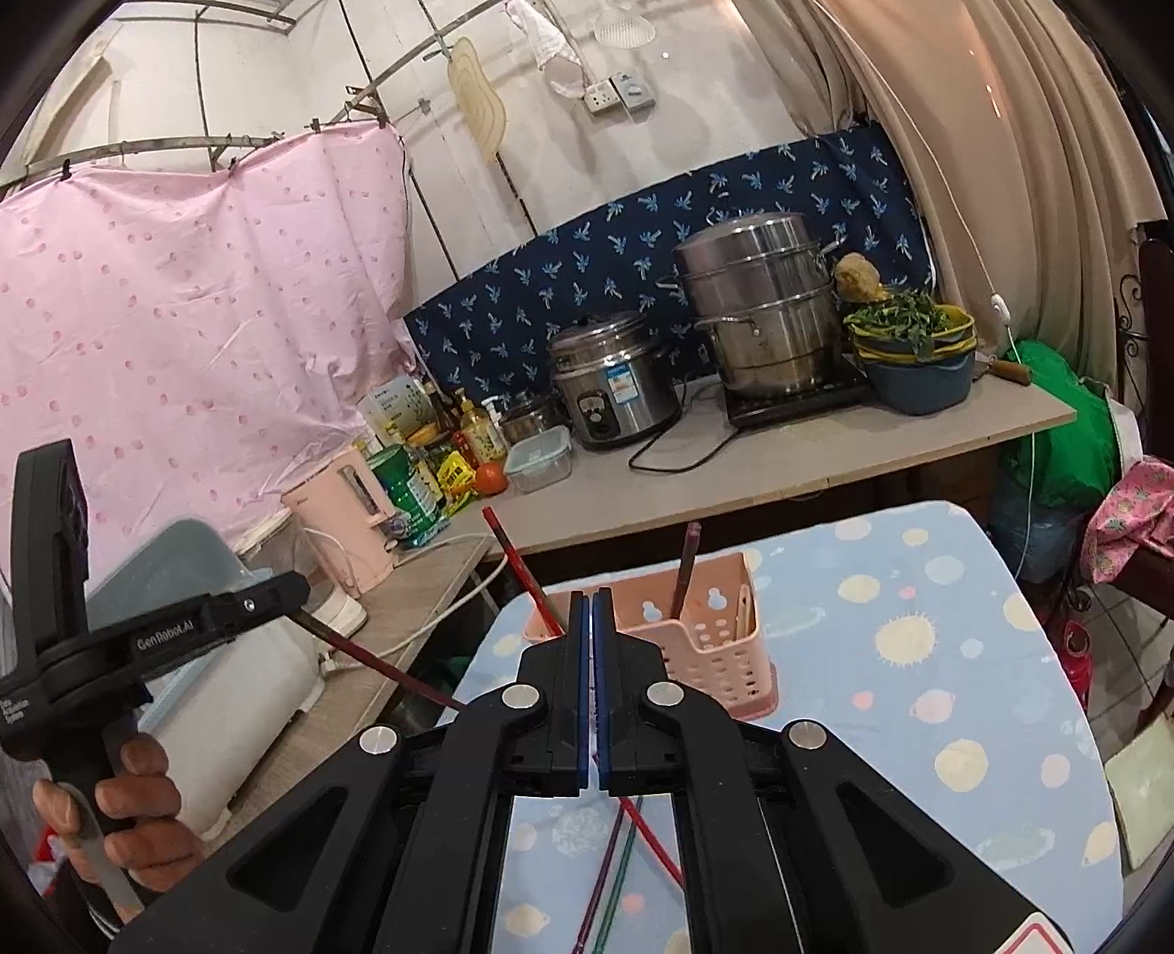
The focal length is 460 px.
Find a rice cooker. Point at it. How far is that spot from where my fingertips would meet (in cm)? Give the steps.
Where the fingertips would meet: at (594, 618), depth ≈ 12.9 cm
Rice cooker: at (609, 365), depth ≈ 88.3 cm
Forward = object depth − fingertip depth = 88.3 − 12.9 = 75.4 cm
Right of the fingertips ≈ 3.7 cm
Down from the fingertips ≈ -29.0 cm
Distance = √(forward² + right² + down²) = √(75.4² + 3.7² + (-29.0)²) = 80.9 cm
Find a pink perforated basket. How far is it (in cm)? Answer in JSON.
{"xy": [703, 654], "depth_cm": 31.8}
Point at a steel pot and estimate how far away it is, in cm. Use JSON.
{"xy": [776, 349], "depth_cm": 70.6}
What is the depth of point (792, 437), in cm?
71.8
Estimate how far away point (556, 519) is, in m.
0.80
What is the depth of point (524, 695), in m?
0.08
